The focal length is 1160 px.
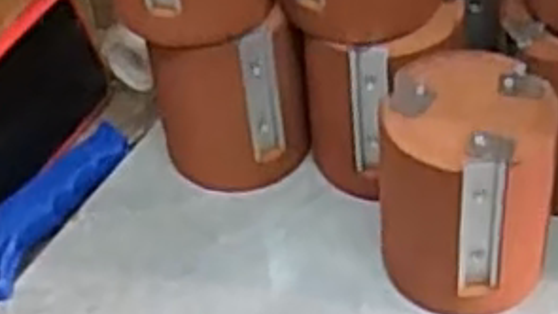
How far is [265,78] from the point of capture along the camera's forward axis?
576 mm

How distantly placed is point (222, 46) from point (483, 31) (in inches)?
5.23

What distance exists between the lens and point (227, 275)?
58.0 cm

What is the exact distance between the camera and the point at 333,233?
0.593 meters

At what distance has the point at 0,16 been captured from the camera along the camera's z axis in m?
0.618

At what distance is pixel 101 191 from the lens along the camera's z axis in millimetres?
620

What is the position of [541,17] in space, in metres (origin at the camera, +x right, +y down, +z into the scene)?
(0.122, -0.064, 0.531)

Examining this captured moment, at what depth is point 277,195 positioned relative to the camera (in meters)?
0.609

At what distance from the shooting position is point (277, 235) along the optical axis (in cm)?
59.6

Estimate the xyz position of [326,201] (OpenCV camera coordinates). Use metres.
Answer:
(0.025, 0.023, 0.609)

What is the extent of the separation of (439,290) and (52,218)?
0.677 ft

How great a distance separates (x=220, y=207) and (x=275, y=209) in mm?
29

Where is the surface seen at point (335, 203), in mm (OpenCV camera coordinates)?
(30, 24, 608)

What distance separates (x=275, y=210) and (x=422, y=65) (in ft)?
0.414

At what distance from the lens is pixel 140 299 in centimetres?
57.1

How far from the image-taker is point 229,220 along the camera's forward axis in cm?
60.4
